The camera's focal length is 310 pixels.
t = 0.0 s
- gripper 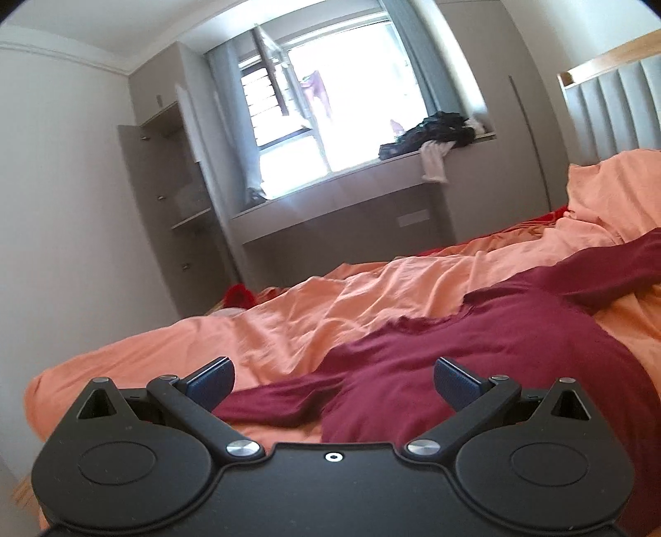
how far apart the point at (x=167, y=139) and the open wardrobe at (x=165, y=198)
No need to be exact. 2 feet
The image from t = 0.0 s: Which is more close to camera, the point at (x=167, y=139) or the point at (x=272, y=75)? the point at (x=272, y=75)
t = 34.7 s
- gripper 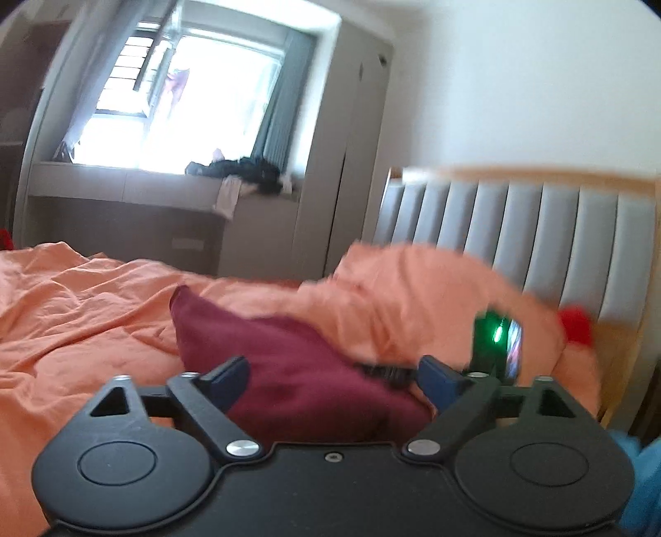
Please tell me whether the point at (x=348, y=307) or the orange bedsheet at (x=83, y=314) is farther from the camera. the point at (x=348, y=307)
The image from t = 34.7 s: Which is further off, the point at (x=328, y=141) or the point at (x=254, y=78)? the point at (x=254, y=78)
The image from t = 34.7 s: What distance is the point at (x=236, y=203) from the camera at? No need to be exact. 6 feet
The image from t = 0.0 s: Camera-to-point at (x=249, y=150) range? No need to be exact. 7 feet
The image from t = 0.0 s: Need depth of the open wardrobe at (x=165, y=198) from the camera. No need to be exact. 7 feet
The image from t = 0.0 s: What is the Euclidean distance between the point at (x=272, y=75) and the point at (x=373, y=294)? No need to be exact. 6 feet
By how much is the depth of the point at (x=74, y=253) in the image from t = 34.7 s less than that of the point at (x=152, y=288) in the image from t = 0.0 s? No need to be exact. 4 feet
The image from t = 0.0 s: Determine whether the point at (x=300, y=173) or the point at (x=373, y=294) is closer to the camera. the point at (x=373, y=294)
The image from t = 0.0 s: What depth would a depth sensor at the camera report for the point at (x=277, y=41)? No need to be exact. 7 feet
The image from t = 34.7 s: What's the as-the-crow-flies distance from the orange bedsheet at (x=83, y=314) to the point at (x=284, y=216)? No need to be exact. 6 feet
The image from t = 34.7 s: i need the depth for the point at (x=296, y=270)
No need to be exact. 7 feet
